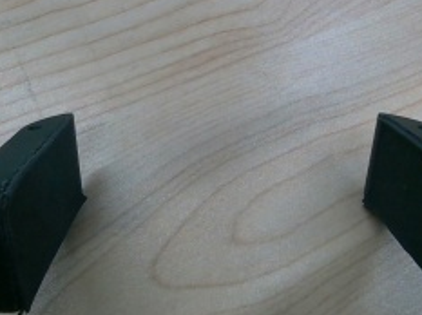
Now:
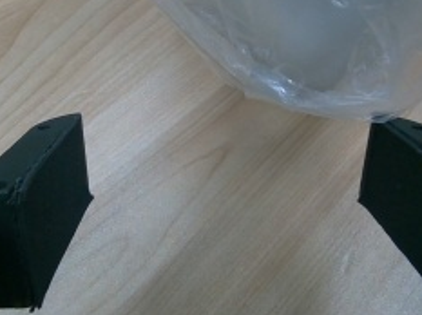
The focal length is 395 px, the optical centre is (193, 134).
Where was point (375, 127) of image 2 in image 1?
on the gripper
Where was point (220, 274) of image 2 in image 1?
out of view
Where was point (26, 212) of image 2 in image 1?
on the gripper
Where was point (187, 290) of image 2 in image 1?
out of view
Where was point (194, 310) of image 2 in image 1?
out of view
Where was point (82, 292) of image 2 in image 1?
out of view
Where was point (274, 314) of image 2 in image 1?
out of view
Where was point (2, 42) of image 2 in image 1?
out of view
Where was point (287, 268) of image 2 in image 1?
out of view
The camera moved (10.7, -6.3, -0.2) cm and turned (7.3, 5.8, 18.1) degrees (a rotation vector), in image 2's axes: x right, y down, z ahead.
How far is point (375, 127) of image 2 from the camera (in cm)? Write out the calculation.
Match in image 1: it moves with the camera, so can't triangulate
Depth by eye ≈ 9.4 cm
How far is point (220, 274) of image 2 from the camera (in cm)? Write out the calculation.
Match in image 1: out of view, so can't triangulate
Depth by eye ≈ 12.3 cm
